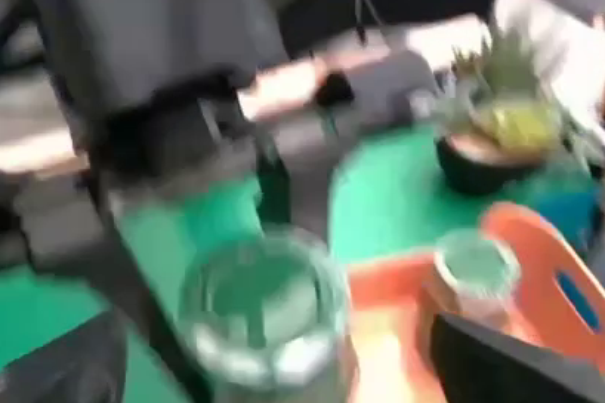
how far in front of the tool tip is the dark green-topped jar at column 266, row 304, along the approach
0.7 inches.
